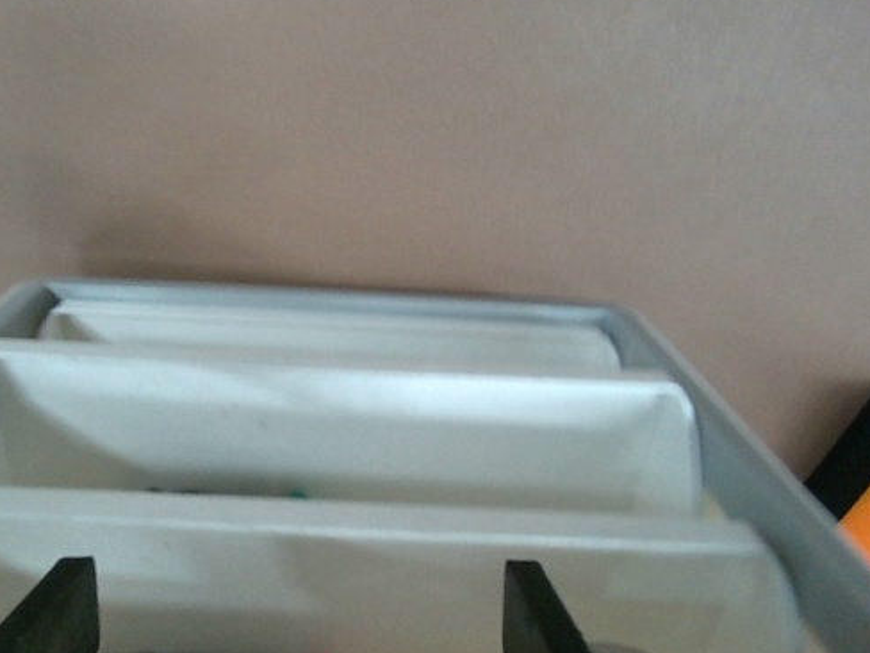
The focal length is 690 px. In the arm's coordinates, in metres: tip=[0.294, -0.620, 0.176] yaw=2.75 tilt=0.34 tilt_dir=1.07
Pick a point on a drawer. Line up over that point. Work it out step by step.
Drawer: pixel (303, 571)
Spot straight below the gripper: (309, 528)
Error right in the picture ≈ -0.002 m
Error up in the picture ≈ -0.016 m
Picture right, in the arm's axes = (cos(yaw), sin(yaw)) = (cos(2.75), sin(2.75)) = (-0.924, 0.382)
Picture up, in the arm's axes = (-sin(yaw), cos(yaw)) = (-0.382, -0.924)
Move = error right × picture right + error up × picture up = -0.002 × (-0.924, 0.382) + (-0.016) × (-0.382, -0.924) = (0.008, 0.014) m
New position = tip + move = (0.294, -0.620) + (0.008, 0.014) = (0.302, -0.606) m
Length of the move = √(0.008² + 0.014²) = 0.016 m
Lined up before moving (within 0.02 m)? 0.016 < 0.02, so yes
